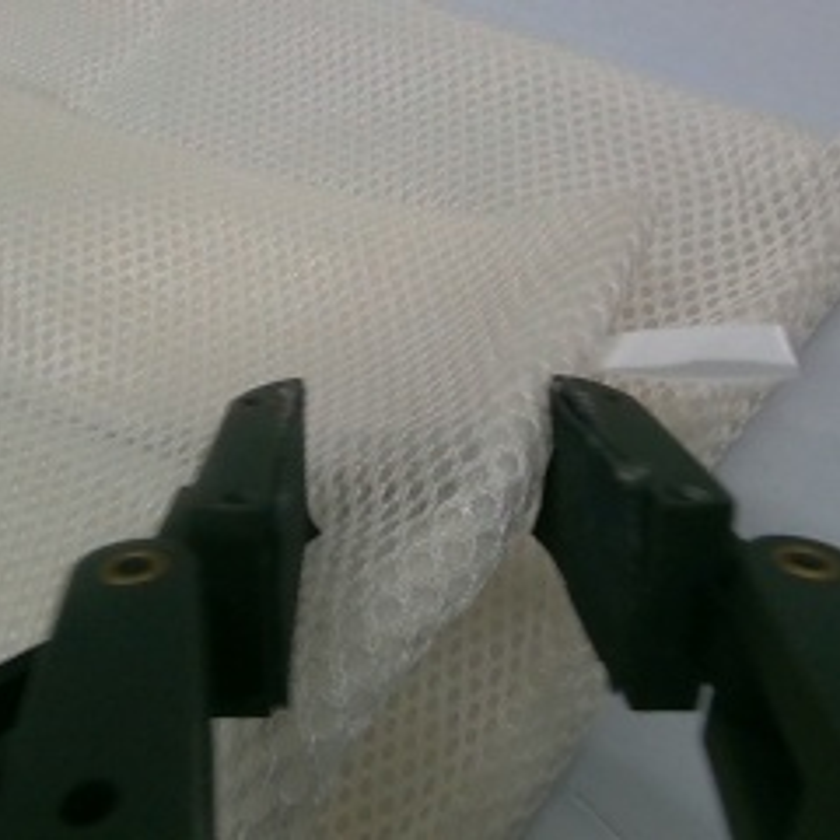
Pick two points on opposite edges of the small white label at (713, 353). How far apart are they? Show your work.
Real size: about 2.9 cm
Edges: (607, 353), (792, 353)
Apparent size = 792 - 607 = 185 px
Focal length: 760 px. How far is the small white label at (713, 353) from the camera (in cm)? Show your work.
Depth = focal length * real size / apparent size = 760 * 2.9 / 185 = 11.9 cm
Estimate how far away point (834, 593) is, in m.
0.07
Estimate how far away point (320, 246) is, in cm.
17.8
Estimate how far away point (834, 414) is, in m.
0.15
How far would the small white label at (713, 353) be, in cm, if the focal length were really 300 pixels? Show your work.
Depth = focal length * real size / apparent size = 300 * 2.9 / 185 = 4.7 cm
